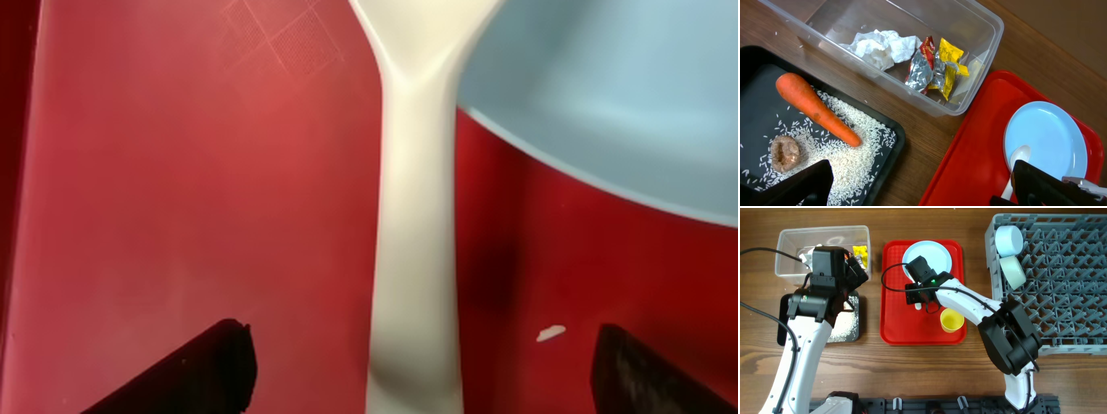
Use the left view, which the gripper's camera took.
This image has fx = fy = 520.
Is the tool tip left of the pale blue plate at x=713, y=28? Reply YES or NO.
YES
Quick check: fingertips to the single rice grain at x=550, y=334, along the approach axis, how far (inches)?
about 0.5 inches
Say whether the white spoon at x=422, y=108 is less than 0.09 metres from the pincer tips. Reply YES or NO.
YES
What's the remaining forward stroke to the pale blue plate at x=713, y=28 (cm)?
about 2.8 centimetres
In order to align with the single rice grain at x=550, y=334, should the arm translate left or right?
right
